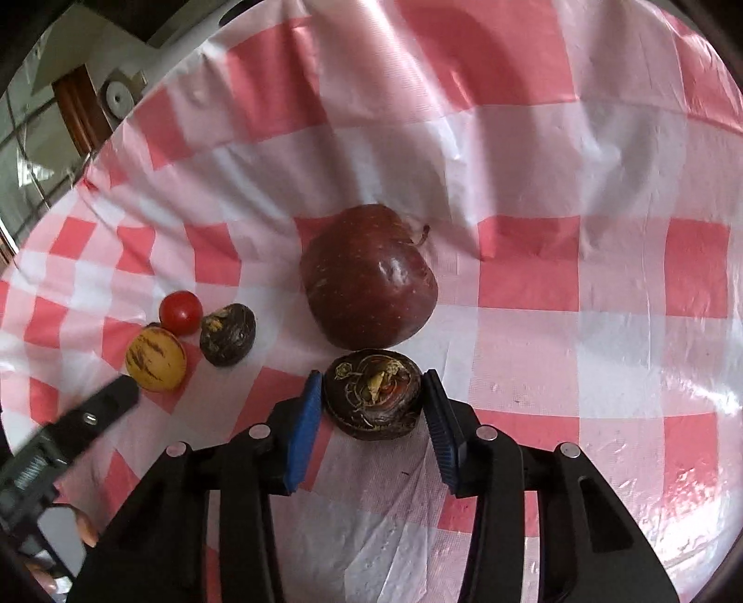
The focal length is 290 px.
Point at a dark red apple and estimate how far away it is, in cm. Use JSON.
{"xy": [368, 278], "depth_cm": 10.9}
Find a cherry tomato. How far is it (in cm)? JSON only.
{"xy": [181, 312], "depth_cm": 17.3}
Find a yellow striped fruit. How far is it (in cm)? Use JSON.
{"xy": [156, 359], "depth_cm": 13.6}
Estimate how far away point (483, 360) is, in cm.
13.0
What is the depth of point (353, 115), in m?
0.094
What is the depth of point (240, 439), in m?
0.069
